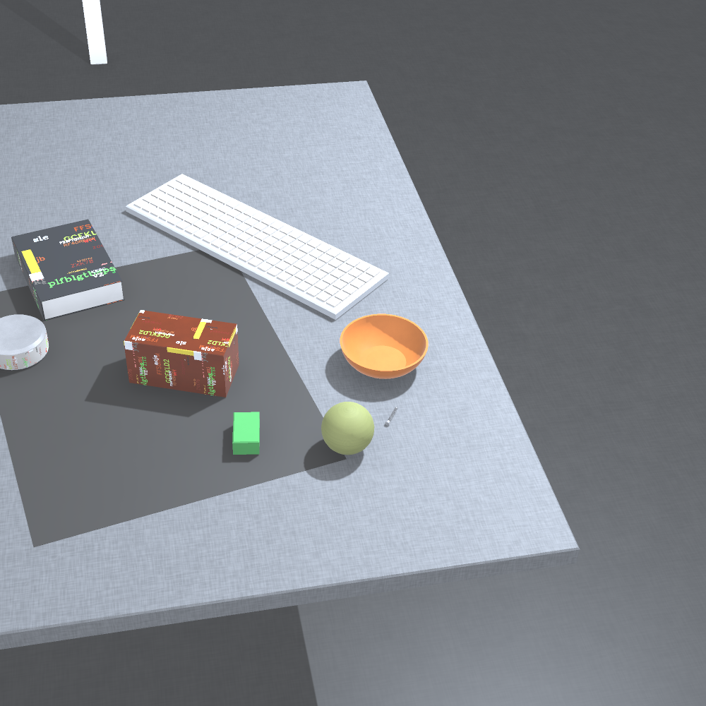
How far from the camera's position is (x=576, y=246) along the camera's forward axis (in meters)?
2.961

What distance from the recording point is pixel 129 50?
3.761m

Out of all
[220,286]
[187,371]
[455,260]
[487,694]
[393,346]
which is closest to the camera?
[187,371]

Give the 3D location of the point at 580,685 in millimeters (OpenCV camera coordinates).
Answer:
(403, 589, 1939)

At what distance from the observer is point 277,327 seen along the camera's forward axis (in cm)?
157.2

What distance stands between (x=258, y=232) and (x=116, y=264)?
0.739 ft

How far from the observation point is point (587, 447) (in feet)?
7.826

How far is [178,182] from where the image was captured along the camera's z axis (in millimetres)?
1822

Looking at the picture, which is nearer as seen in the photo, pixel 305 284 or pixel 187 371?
pixel 187 371

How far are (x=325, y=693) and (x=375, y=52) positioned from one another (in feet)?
8.248

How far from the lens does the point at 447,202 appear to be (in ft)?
10.182

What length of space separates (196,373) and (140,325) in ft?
0.323

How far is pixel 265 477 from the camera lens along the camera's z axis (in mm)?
1352

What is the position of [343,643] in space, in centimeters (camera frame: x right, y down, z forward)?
(-1.7, 52.8, 198.8)

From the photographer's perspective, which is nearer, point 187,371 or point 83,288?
point 187,371

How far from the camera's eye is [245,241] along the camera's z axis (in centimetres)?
170.5

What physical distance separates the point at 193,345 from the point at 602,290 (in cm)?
164.1
